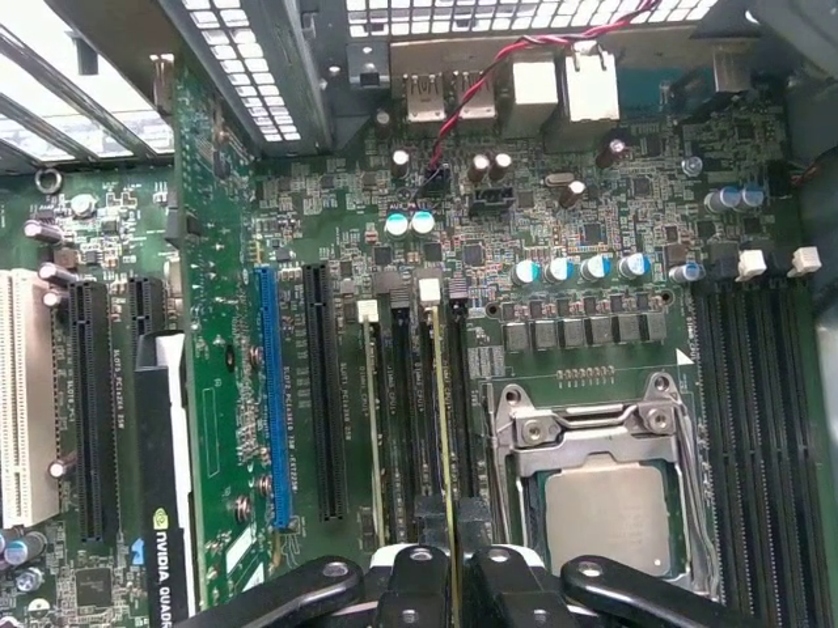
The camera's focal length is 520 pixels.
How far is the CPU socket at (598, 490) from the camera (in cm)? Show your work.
Real size ≈ 7.7 cm
Edge pixels: (495, 499), (701, 482)
Size in the image = sqrt((701 - 495)^2 + (499 - 482)^2) = 207 px
Depth = focal length * real size / size in the image = 520 * 7.7 / 207 = 19.3 cm
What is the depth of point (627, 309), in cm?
19.4
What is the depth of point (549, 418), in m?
0.186
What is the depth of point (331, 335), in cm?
18.5
